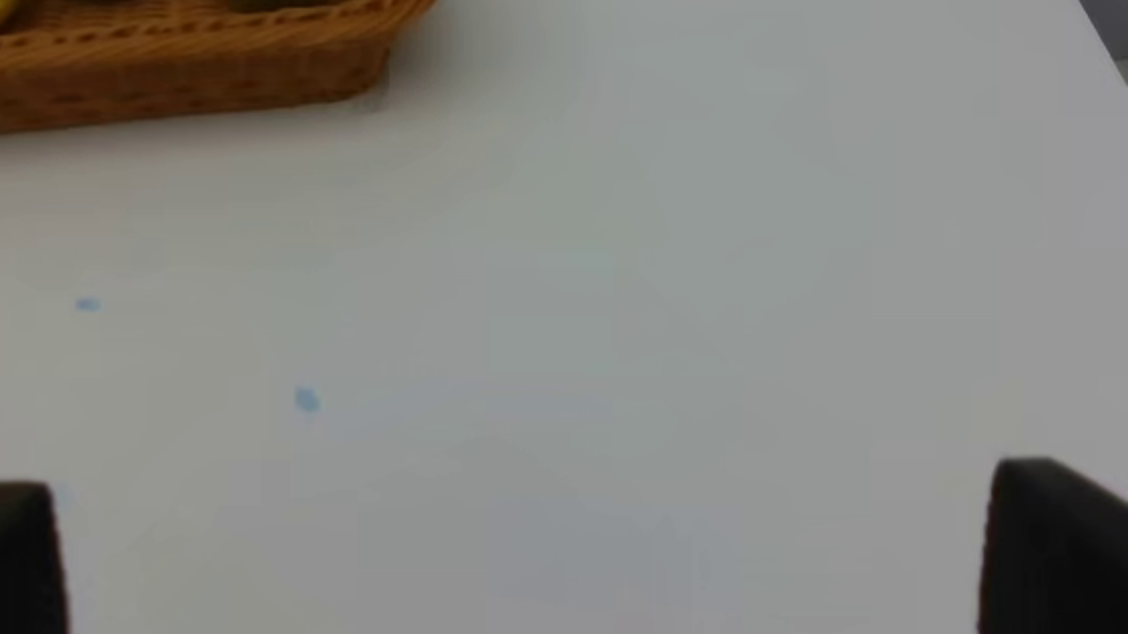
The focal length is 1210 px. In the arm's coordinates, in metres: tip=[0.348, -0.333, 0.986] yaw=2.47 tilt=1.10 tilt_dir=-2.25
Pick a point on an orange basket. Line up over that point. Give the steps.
Orange basket: at (147, 77)
Going straight down, the gripper lands: below the picture
Gap right in the picture ≈ -0.145 m
Gap up in the picture ≈ 0.329 m
Picture right, in the arm's axes = (cos(yaw), sin(yaw)) = (cos(2.47), sin(2.47)) = (-0.783, 0.622)
Picture up, in the arm's axes = (-sin(yaw), cos(yaw)) = (-0.622, -0.783)
Move = gap right × picture right + gap up × picture up = -0.145 × (-0.783, 0.622) + 0.329 × (-0.622, -0.783) = (-0.091, -0.348) m
New position = tip + move = (0.348, -0.333) + (-0.091, -0.348) = (0.257, -0.681) m
Length of the move = √((-0.091)² + (-0.348)²) = 0.360 m
Lined up before moving (within 0.02 m)? 0.360 ≥ 0.02, so no
